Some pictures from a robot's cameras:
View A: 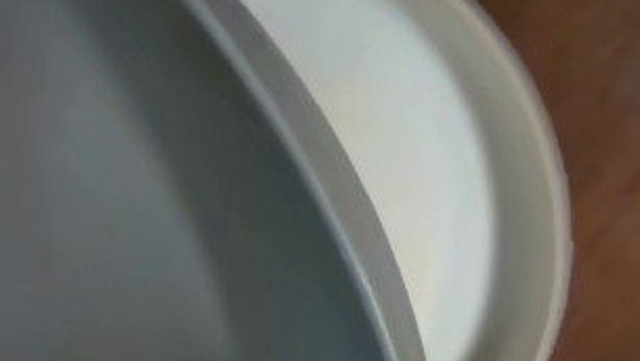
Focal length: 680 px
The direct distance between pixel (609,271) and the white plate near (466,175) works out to 5.3 centimeters.
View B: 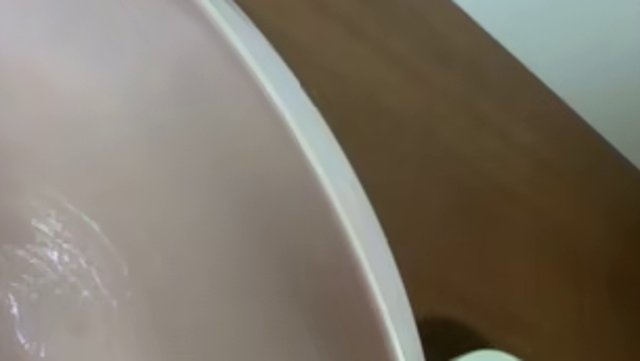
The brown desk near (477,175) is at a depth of 53.6 centimeters.
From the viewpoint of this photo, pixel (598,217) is 66.0 centimeters away.
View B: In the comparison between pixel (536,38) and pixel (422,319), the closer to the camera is pixel (422,319).
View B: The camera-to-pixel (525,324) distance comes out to 50.8 centimeters.
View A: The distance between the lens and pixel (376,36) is 19.7 centimeters.
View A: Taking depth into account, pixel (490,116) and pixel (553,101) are 1.9 centimeters apart.
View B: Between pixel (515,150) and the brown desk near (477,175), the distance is 7.5 centimeters.
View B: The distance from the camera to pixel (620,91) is 66.6 centimeters.
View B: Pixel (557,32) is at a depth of 61.4 centimeters.
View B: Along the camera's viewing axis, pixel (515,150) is 59.0 centimeters out.
